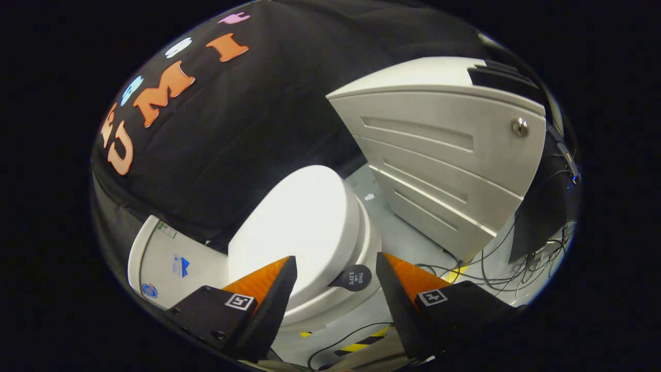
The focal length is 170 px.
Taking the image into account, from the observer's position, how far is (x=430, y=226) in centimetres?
41.9

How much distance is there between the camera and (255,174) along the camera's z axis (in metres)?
0.887

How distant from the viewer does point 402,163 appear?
32.9 centimetres

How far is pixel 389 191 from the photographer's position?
20.18 inches

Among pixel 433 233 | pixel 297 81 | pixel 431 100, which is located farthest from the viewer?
pixel 297 81

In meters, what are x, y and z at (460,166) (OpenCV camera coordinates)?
(0.179, -0.044, 0.190)

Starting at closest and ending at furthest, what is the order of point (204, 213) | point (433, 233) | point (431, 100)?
point (431, 100) → point (433, 233) → point (204, 213)

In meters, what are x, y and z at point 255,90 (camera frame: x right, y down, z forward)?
(-0.400, -0.586, 0.625)

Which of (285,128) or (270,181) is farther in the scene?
(270,181)

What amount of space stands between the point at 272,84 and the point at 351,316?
3.981ft

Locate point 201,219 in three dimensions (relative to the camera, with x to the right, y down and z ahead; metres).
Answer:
(-0.874, 0.198, 0.838)

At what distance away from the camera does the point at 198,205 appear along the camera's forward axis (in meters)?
0.783

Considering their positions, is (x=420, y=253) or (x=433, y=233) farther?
(x=420, y=253)

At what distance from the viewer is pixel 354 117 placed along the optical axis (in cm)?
32.4

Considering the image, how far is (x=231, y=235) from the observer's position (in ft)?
3.353

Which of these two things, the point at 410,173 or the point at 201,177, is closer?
the point at 410,173

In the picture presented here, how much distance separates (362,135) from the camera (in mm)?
367

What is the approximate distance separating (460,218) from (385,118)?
0.261m

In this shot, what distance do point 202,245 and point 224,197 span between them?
1.830 feet

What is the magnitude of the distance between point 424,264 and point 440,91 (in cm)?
57.4

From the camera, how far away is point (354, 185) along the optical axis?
3.254 ft

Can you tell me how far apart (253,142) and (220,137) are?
0.612 feet
